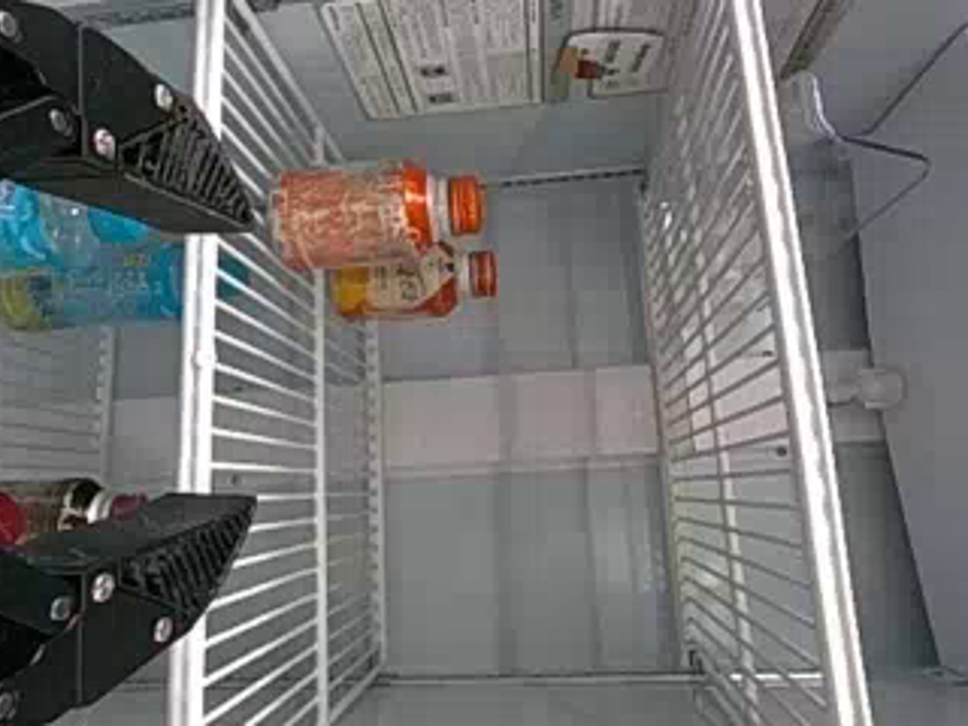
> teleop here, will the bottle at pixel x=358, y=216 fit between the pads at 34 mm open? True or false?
False.
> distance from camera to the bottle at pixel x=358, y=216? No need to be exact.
I'd estimate 40 cm.
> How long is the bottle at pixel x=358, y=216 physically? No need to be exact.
Maybe 13 cm.
